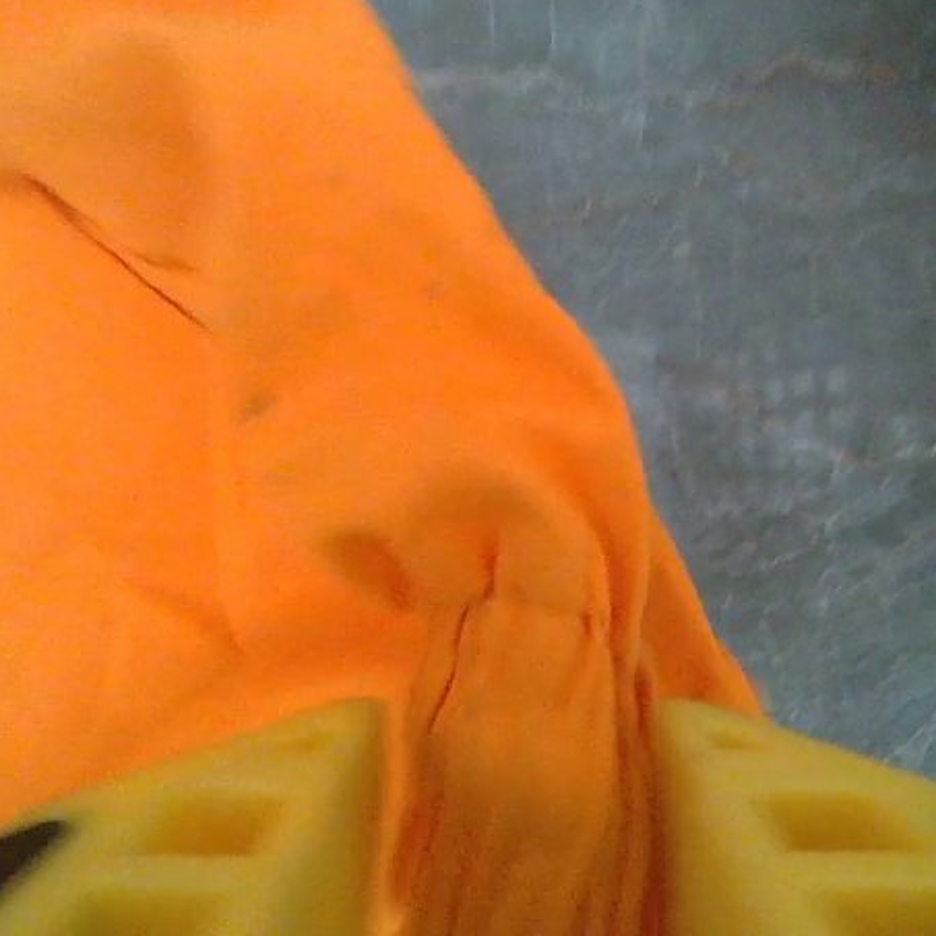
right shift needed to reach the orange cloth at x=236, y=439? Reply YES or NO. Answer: NO
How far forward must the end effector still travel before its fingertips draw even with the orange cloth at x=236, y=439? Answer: approximately 69 mm
